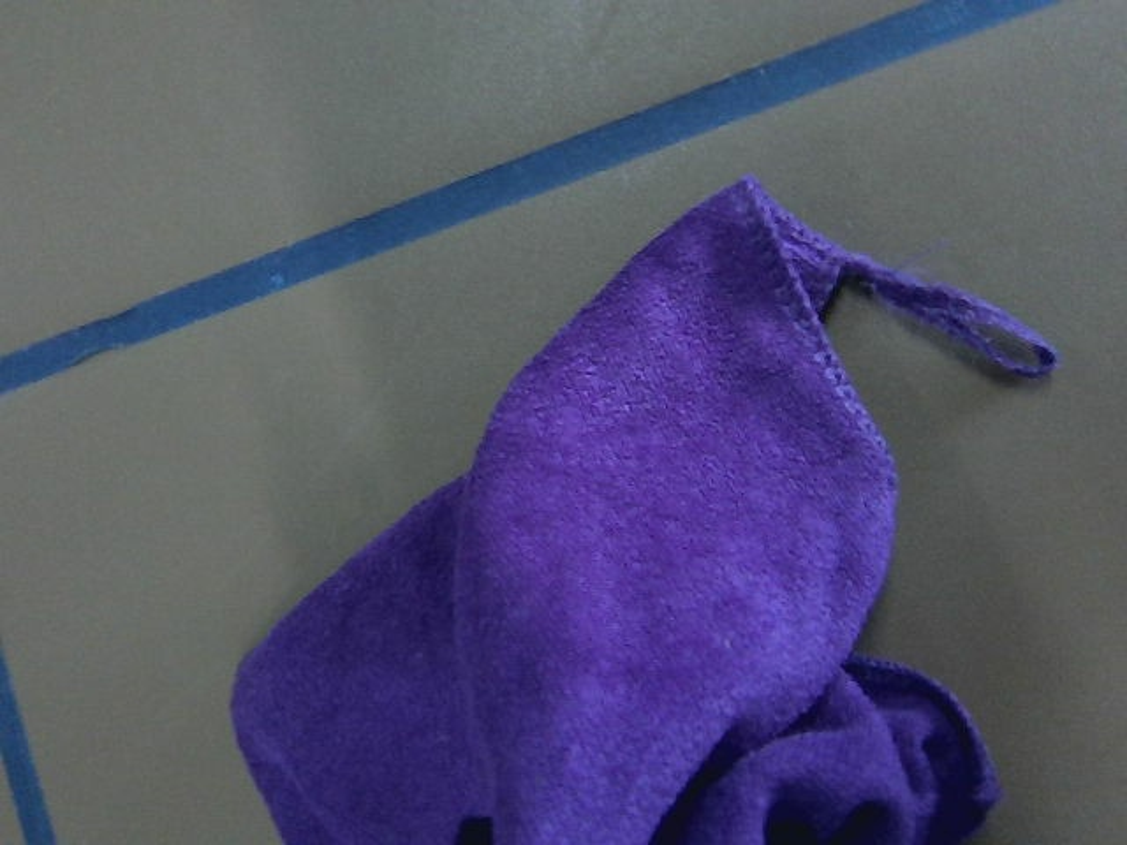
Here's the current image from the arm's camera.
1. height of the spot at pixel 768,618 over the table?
It's 4 cm up.
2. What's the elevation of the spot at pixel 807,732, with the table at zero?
Its height is 4 cm.
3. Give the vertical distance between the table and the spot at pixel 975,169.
It's 0 cm up.
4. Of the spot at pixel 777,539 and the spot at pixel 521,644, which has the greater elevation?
It's the spot at pixel 521,644.
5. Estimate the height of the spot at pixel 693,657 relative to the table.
Its height is 5 cm.
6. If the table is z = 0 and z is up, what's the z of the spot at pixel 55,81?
It's 0 cm up.
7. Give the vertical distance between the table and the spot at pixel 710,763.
Its height is 5 cm.
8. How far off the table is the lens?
The camera is at 19 cm.
